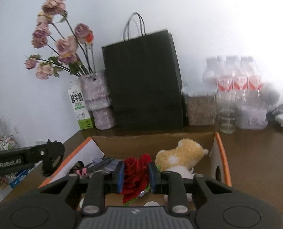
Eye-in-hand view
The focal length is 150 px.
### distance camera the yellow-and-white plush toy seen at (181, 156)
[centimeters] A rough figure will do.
approximately 27 centimeters

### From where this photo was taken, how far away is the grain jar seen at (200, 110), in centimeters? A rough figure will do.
approximately 47 centimeters

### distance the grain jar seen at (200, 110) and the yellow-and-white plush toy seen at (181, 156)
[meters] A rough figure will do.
approximately 0.25 meters

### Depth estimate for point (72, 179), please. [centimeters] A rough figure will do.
approximately 8 centimeters

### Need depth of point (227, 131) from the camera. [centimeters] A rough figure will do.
approximately 41 centimeters

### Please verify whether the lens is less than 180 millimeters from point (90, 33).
no

